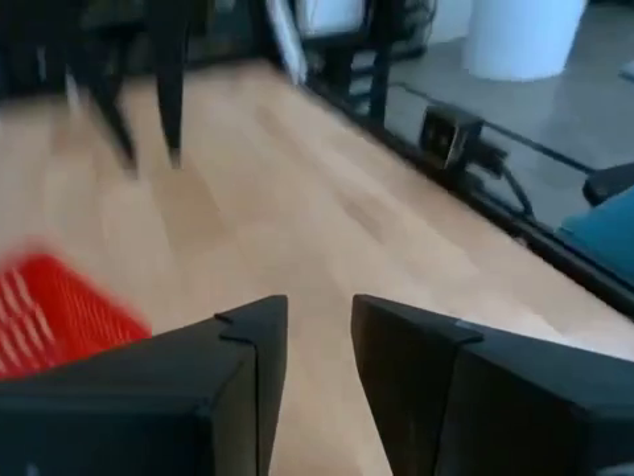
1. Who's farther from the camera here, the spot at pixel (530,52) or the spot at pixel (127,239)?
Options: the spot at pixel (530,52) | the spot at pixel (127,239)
the spot at pixel (530,52)
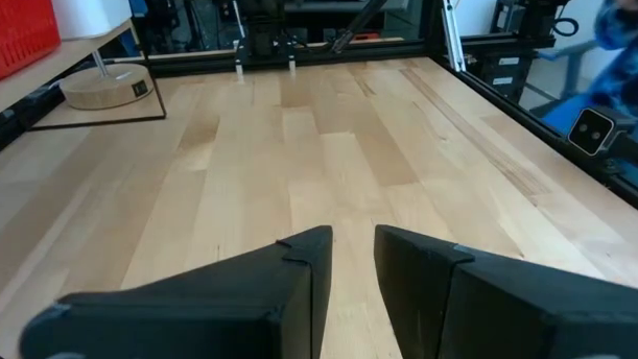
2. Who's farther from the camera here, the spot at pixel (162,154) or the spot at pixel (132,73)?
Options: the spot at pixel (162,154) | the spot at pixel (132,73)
the spot at pixel (132,73)
